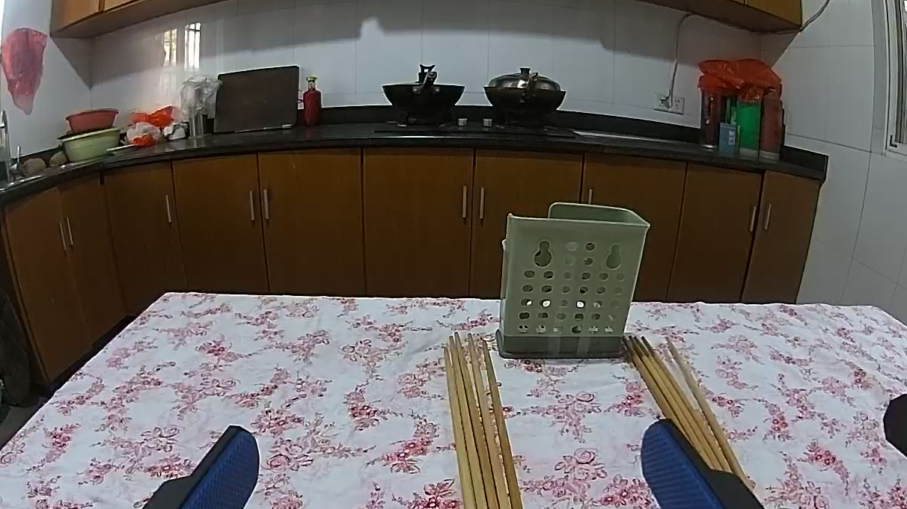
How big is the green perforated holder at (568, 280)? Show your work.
Physical size ~ 15.9 cm
Edges: (565, 358), (578, 203)
Apparent size = sqrt((578 - 565)**2 + (358 - 203)**2) = 156 px
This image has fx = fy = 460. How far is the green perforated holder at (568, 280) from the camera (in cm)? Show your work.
Distance from the camera = focal length * physical size / apparent size = 460 * 15.9 / 156 = 46.9 cm
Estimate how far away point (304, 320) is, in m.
0.517
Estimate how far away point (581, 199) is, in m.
1.578
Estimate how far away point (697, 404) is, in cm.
37.7
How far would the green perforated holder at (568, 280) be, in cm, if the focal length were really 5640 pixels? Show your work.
Distance from the camera = focal length * physical size / apparent size = 5640 * 15.9 / 156 = 574.8 cm
